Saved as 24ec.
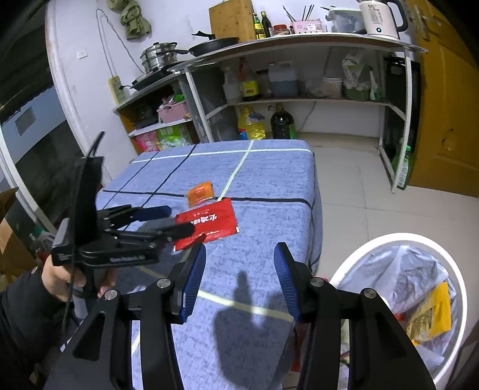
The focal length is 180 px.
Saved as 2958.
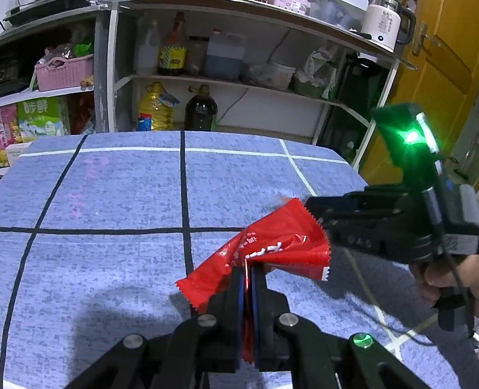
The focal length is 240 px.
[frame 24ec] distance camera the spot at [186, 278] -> Looks like 7.8 cm.
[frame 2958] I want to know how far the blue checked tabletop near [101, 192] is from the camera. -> Roughly 23.7 cm.
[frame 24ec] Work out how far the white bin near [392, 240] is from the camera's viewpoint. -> Close to 17.7 cm.
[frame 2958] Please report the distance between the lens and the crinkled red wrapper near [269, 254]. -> Its depth is about 11.8 cm.
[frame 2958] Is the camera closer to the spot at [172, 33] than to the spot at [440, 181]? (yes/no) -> No
